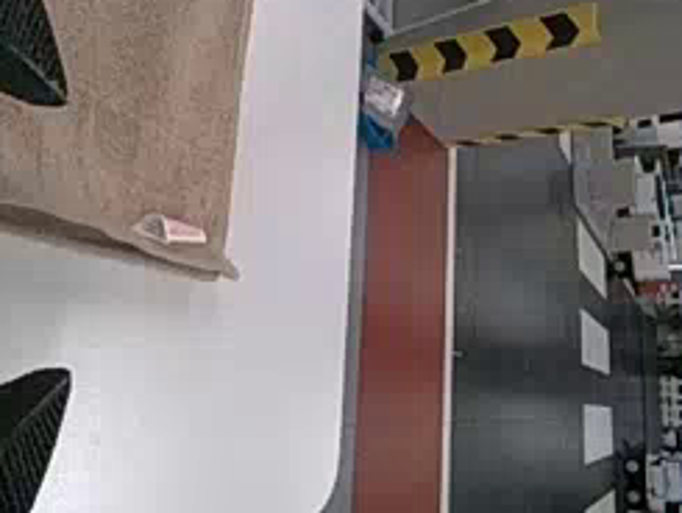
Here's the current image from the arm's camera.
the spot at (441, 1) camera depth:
226 cm
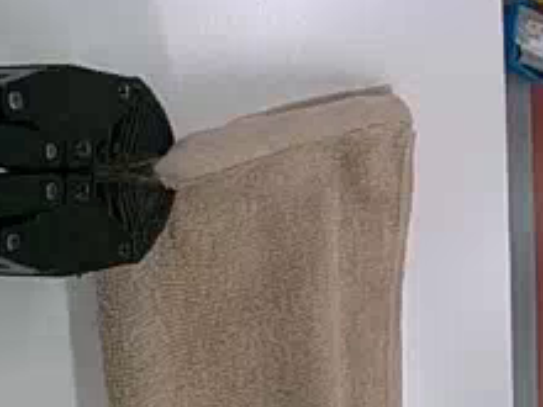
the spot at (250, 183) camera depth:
24 cm
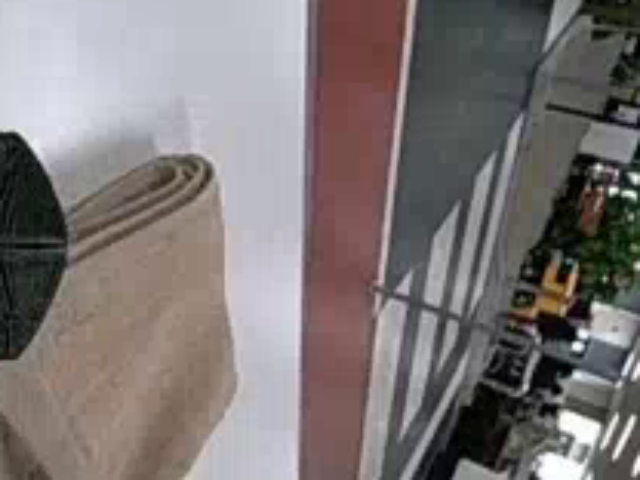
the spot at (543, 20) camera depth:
570 cm
